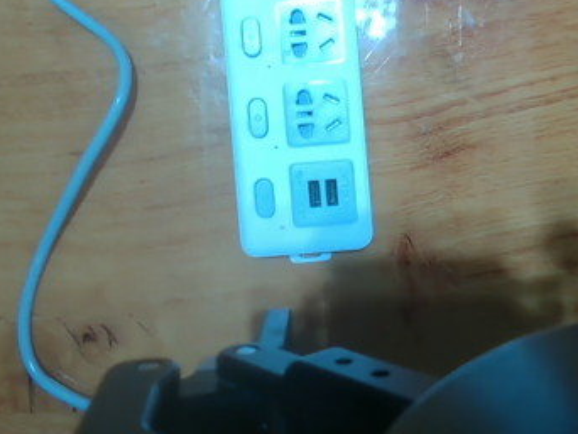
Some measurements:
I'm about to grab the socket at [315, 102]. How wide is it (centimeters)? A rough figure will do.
3 centimetres.
